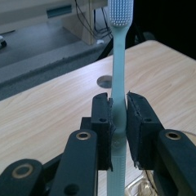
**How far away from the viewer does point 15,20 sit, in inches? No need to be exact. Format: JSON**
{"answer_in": 49}

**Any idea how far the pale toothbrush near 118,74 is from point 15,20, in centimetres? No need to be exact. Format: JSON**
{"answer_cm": 139}

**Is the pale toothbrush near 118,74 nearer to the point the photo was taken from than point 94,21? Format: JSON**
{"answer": true}

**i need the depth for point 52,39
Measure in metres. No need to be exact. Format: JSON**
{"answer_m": 1.83}

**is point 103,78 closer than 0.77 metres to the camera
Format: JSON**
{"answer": true}

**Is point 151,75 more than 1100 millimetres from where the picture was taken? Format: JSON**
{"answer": false}

